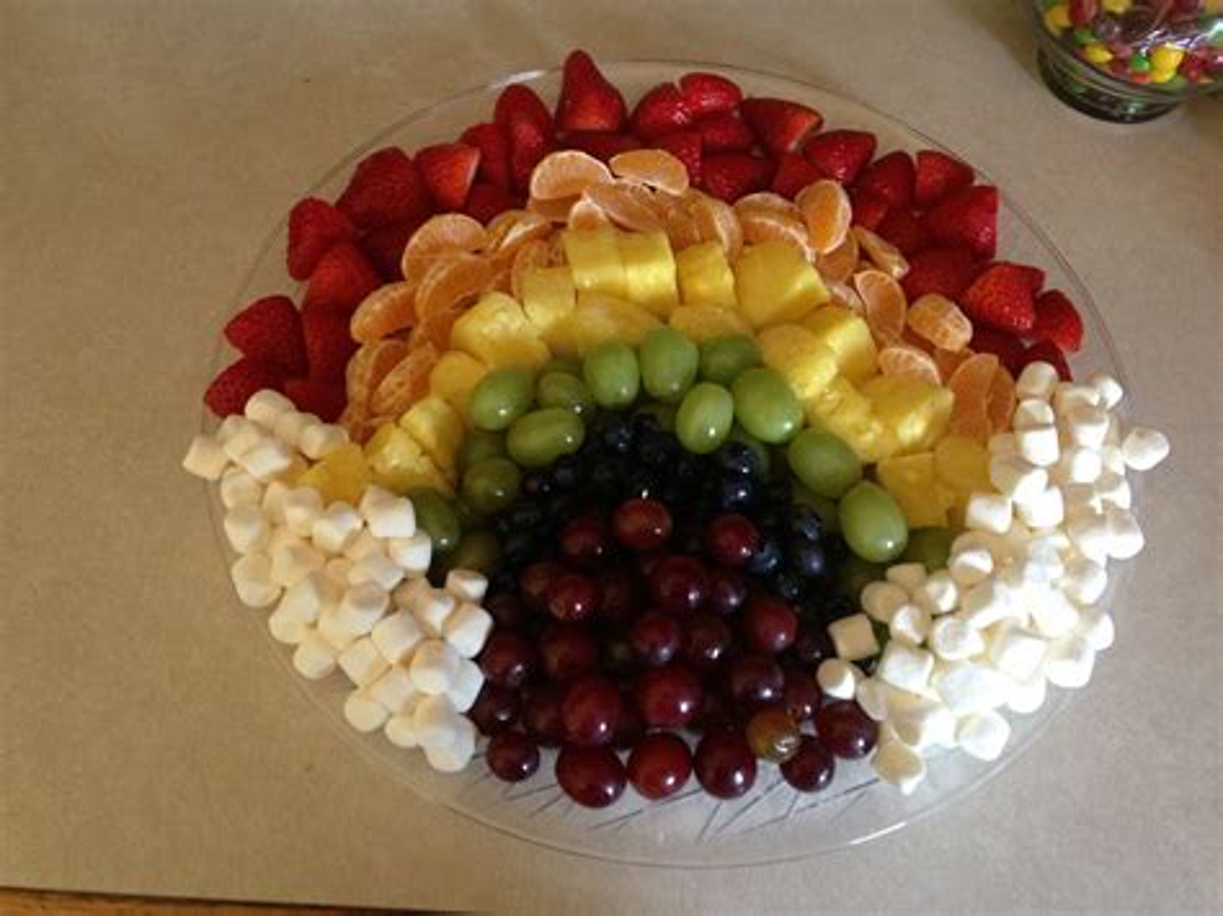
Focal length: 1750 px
Query: Camera distance of the red strawberry located at column 385, row 192? Give it in millimetres.
Result: 655
Query: Camera distance of the fruit tray located at column 388, row 517? Give it in millimetres.
Result: 556
Query: Camera distance of pixel column 563, row 540? Give it in millimetres.
Result: 564
Query: Camera distance of the rainbow fruit arrangement located at column 672, row 447? Give it in millimetres.
Result: 581
Query: Camera distance of the pineapple chunk located at column 499, row 334? Give it in millimetres.
Result: 601
Query: Camera distance of pixel column 1183, row 279? Give it in millimetres.
Result: 726
Query: distance from camera to pixel column 153, row 672? Give it in millimetres.
Result: 629
